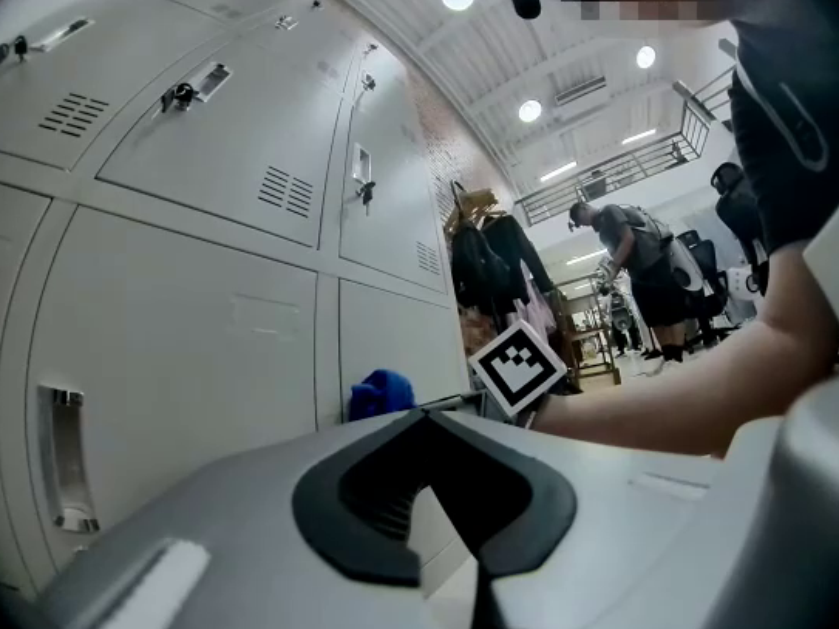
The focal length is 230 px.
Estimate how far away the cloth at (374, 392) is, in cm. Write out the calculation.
Actual span ≈ 7.0 cm
Opposite edges: (350, 398), (412, 385)
Apparent span = sqrt((412 - 350)^2 + (398 - 385)^2) = 63 px
Depth = focal length * actual span / apparent span = 230 * 7.0 / 63 = 25.6 cm
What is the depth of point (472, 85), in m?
3.01
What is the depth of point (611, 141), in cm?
321.0
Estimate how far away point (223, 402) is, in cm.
15.0
